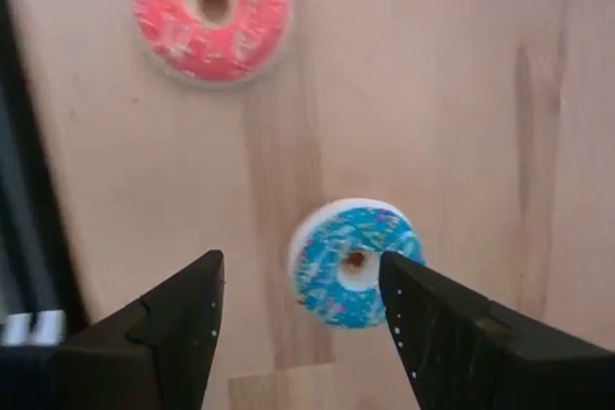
Poking the blue sprinkled donut at pixel (354, 264) so it drifts toward the pink donut at pixel (212, 34): right or left side, as the camera sees it?
Right.
Which side of the blue sprinkled donut at pixel (354, 264), right or left from the camera's view, is nearer to the pink donut at pixel (212, 34) for a hand to reach in?
Left.
Suppose the gripper picks items starting from the bottom of the frame and working up. Which of the pink donut at pixel (212, 34) or the blue sprinkled donut at pixel (354, 264) does it pick first?
The blue sprinkled donut.
